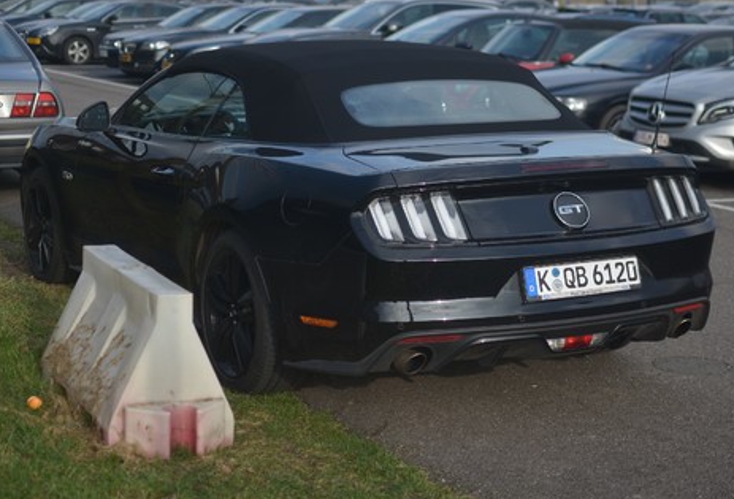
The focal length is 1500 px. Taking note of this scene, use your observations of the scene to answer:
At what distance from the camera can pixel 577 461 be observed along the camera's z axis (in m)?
5.40

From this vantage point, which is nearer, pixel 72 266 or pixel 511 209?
pixel 511 209

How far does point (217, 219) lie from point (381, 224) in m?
1.00

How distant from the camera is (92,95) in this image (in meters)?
24.1

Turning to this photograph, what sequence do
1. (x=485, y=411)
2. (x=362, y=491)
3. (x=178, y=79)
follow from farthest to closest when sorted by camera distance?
(x=178, y=79), (x=485, y=411), (x=362, y=491)

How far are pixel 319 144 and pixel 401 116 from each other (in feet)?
1.67

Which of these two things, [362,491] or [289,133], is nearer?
[362,491]

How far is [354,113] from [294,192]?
2.48 feet

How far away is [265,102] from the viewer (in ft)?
21.6

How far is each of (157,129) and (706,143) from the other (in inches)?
284

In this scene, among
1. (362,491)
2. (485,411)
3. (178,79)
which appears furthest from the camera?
(178,79)

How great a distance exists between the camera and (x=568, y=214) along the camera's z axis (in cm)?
577

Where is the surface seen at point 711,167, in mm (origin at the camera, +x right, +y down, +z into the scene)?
(3078, -737, 13360)

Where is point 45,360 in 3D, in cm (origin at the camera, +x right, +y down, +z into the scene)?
(-129, 45, 609)

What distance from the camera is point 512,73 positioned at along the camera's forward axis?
717cm

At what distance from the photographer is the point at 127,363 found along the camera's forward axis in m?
5.22

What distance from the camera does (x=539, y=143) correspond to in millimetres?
6223

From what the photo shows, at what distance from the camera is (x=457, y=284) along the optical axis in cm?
554

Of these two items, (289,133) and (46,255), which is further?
(46,255)

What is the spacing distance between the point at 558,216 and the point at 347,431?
1.15 metres

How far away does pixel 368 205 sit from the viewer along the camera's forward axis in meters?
5.53

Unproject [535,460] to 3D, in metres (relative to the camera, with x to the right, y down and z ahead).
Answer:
(0.61, 0.76, 5.42)

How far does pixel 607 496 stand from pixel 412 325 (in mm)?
977
